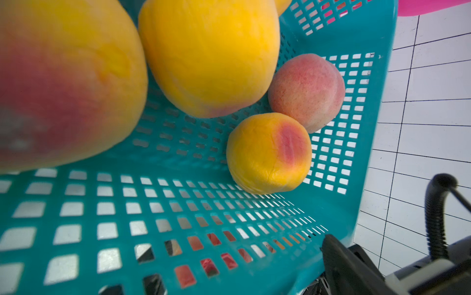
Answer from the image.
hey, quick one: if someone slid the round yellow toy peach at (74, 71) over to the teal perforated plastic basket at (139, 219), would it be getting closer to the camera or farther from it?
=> Farther.
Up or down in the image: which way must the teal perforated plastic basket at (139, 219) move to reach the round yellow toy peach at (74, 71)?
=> Up.
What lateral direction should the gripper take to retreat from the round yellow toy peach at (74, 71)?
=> Right.
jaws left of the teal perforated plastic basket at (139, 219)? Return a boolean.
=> False
